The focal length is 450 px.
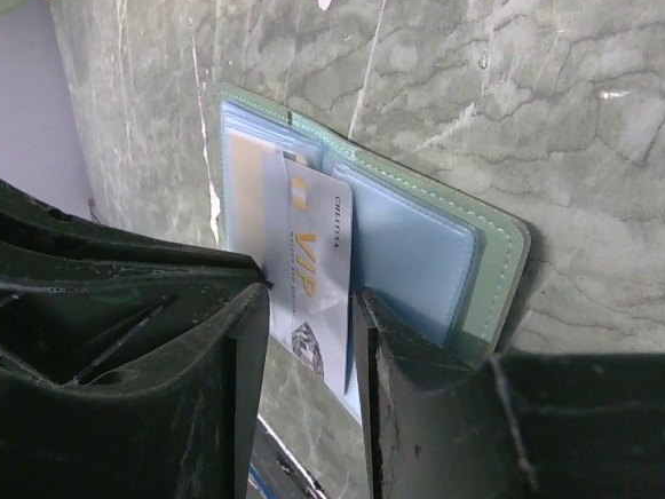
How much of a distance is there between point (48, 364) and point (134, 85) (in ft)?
0.82

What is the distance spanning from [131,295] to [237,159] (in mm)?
70

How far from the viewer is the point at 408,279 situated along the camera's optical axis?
0.13 m

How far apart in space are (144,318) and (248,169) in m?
0.07

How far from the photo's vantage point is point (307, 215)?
157 millimetres

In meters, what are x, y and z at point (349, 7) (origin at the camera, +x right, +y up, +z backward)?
(0.005, 0.071, -0.130)

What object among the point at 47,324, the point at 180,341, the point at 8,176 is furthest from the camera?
the point at 8,176

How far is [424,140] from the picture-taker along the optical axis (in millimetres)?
120

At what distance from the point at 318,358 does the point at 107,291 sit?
3.23 inches

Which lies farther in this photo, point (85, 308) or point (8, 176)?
point (8, 176)

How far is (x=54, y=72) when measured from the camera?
620 millimetres

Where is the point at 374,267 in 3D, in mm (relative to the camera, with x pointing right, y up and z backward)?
(13, -5, -141)

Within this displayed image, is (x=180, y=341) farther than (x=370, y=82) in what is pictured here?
No

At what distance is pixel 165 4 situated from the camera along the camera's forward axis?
0.25 m

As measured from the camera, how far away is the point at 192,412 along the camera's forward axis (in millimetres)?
70

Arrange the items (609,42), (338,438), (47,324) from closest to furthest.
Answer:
(609,42) < (47,324) < (338,438)

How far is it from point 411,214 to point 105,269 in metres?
0.11

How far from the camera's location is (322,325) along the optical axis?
169 millimetres

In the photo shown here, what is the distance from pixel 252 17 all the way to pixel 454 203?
118mm

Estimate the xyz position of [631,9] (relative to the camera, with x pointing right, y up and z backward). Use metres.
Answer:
(0.051, 0.041, -0.075)

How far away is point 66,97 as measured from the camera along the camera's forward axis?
0.64m

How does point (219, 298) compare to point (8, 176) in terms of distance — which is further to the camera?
point (8, 176)

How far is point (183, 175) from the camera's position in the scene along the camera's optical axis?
293 mm
